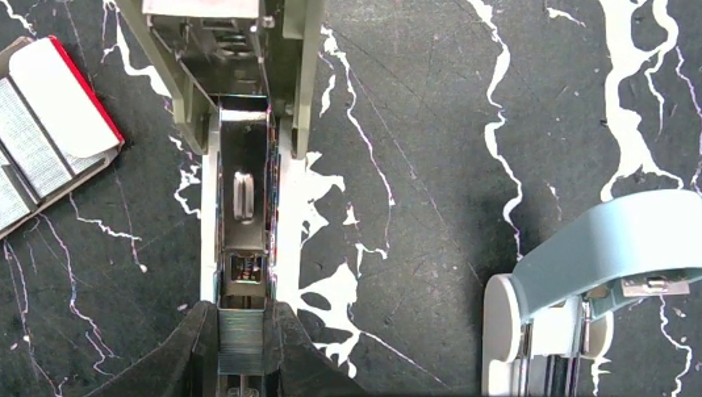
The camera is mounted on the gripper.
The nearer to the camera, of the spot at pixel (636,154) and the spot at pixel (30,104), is the spot at pixel (30,104).
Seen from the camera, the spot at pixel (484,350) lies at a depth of 186 millimeters.
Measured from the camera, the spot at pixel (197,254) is 174 millimeters away.
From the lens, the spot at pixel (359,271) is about 180 millimeters away.
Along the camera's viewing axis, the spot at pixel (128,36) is 163 millimeters out.
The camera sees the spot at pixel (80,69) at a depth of 163 millimeters.
